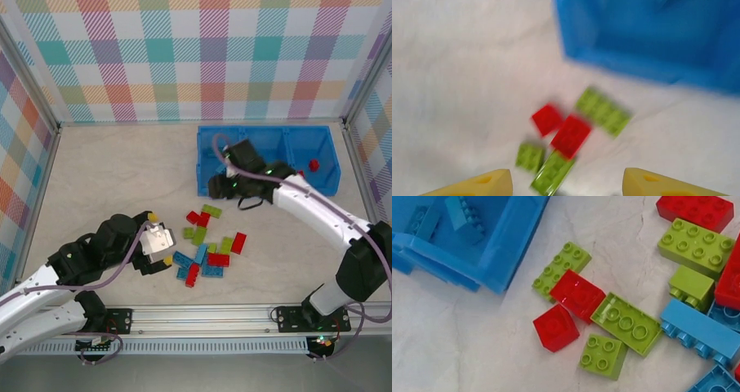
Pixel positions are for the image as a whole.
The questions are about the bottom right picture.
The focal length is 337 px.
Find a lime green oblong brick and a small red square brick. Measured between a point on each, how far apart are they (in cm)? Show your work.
Lime green oblong brick: at (561, 267), depth ~ 34.9 cm
Small red square brick: at (556, 326), depth ~ 31.0 cm
Difference across the image ~ 6.2 cm
Depth difference = 34.9 - 31.0 = 3.9 cm
Total distance = sqrt(difference across the image**2 + depth difference**2) = sqrt(6.2**2 + 3.9**2) = 7.3 cm
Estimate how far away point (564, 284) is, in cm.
32.2
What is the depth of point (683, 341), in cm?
25.8
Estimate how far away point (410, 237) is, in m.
0.291
